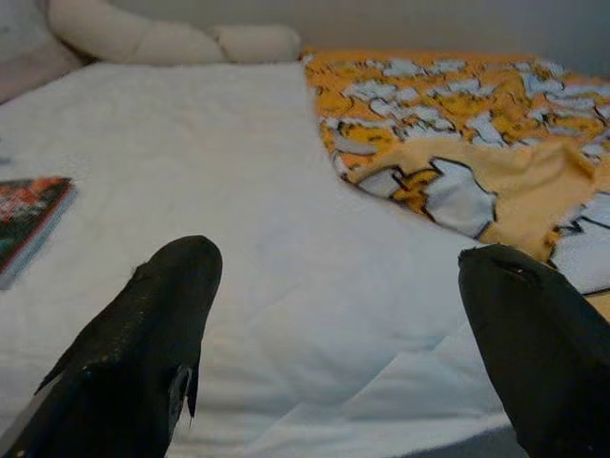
Need to know the nearer one: the white sheet at column 238, row 191 or the spot at pixel column 592, row 276.
spot at pixel column 592, row 276

closer one? the spot at pixel column 45, row 106 / the spot at pixel column 25, row 170
spot at pixel column 25, row 170

Quick check: how far is the white sheet at column 238, row 191 from the spot at pixel column 45, row 106? Measure in inches.
24.2

How far does the spot at pixel column 21, row 83 lie from the point of view of this shot? Measure in inches.
37.9

Camera distance of the spot at pixel column 470, row 305? Measure in inches.
3.7

How far off is the spot at pixel column 536, row 70 from whoever took this picture? Measure in inches.
46.0

What's the z-distance of the spot at pixel column 423, row 364 from the camera? Measure in inches.
14.8

Give an estimate of the distance between the spot at pixel column 423, row 364 and the spot at pixel column 536, row 70. Measure in inches.
45.5

